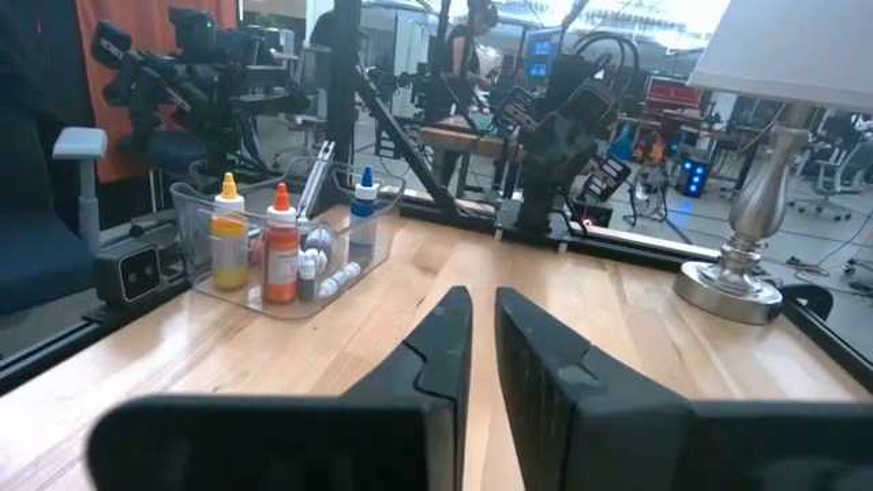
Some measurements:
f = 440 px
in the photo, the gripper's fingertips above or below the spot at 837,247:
below
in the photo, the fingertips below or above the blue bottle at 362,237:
below
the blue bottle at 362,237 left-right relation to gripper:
left
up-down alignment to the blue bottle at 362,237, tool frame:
down by 0.130 meters
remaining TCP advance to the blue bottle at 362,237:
0.417 meters
